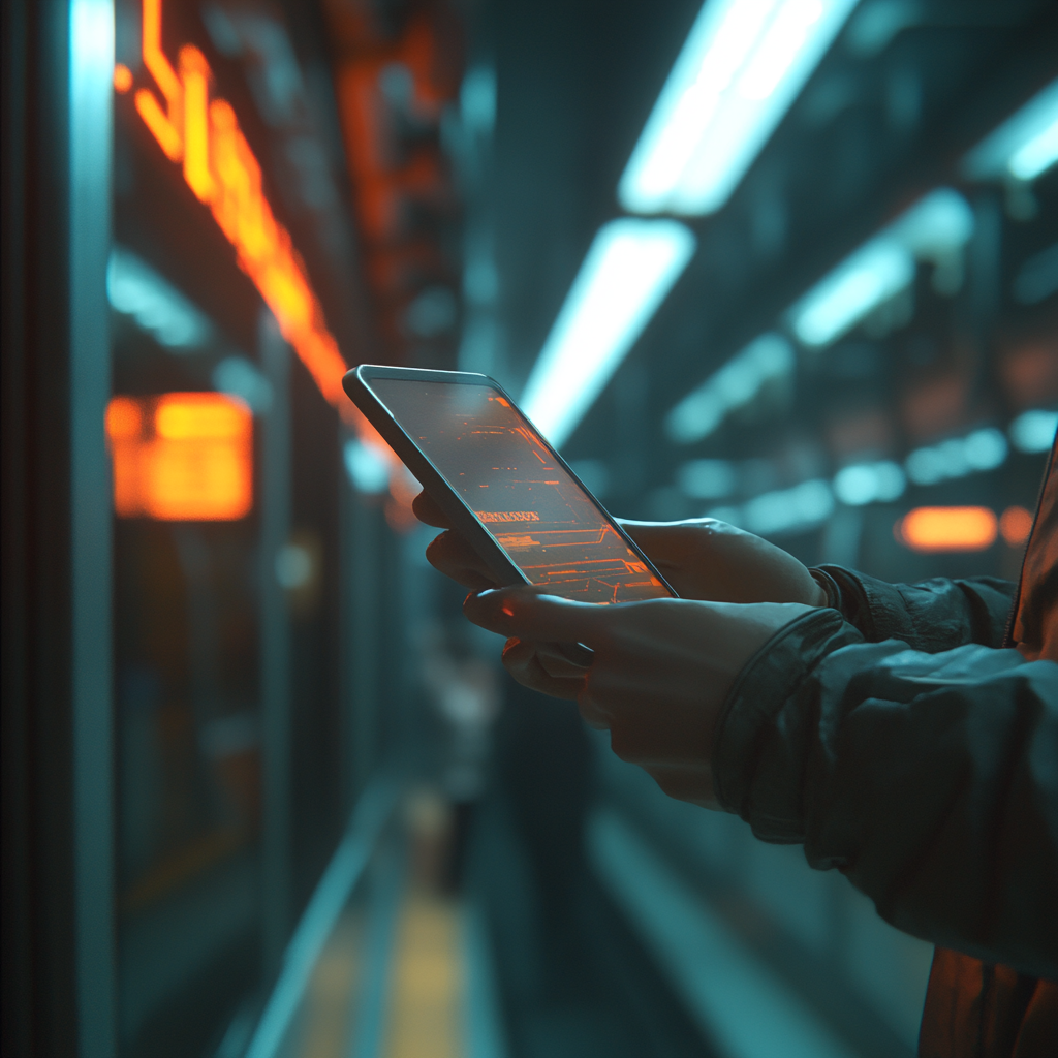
<question>Let me know the depth of the jacket cuff seen at <774, 725>.</question>
<answer>0.398 meters</answer>
<question>Please tell me the depth of the smartphone seen at <501, 485> as seen from the camera.</question>
<answer>0.497 meters</answer>
<question>For the log: distance between the smartphone seen at <501, 485> and the jacket cuff seen at <774, 725>?</question>
<answer>0.178 meters</answer>
<question>Pixel <831, 636> — depth?</question>
<answer>0.421 meters</answer>
<question>Of pixel <769, 585> and pixel <7, 276>, which sits deeper in the scene?</question>
<answer>pixel <769, 585></answer>
<question>What distance is pixel <71, 210> from the camera at?</question>
<answer>0.482 meters</answer>
